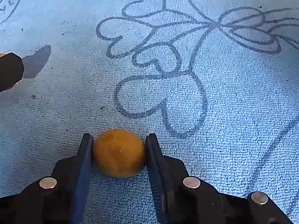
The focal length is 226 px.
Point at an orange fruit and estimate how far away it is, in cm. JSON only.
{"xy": [118, 153], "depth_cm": 10.5}
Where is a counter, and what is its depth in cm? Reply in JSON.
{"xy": [84, 20], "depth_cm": 20.4}
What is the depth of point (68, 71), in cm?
16.9
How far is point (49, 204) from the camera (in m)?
0.07
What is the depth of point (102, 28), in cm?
19.2
